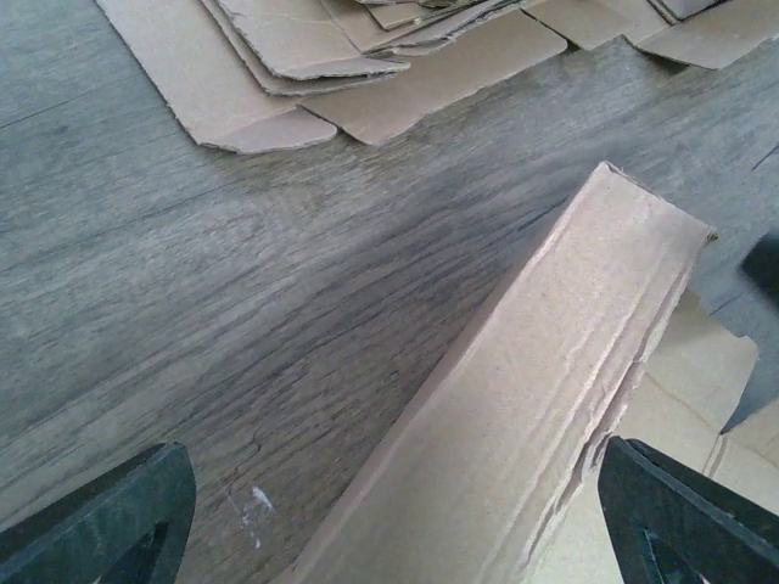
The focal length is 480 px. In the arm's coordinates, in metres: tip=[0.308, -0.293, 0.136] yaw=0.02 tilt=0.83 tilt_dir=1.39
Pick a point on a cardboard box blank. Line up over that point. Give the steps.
Cardboard box blank: at (458, 498)
Where the gripper would land: (371, 473)
Gap right in the picture: about 0.022 m
Gap up in the picture: about -0.006 m
Picture right, in the arm's axes = (cos(yaw), sin(yaw)) = (cos(0.02), sin(0.02)) = (1.000, 0.020)
Picture up, in the arm's axes = (-sin(yaw), cos(yaw)) = (-0.020, 1.000)
Move = gap right * picture right + gap up * picture up = 0.022 * (1.000, 0.020) + (-0.006) * (-0.020, 1.000) = (0.022, -0.006) m
Target = tip + move = (0.308, -0.293) + (0.022, -0.006) = (0.330, -0.299) m
Length of the move = sqrt(0.022^2 + (-0.006)^2) = 0.023 m
Already lined up (within 0.02 m)? 0.023 >= 0.02, so no
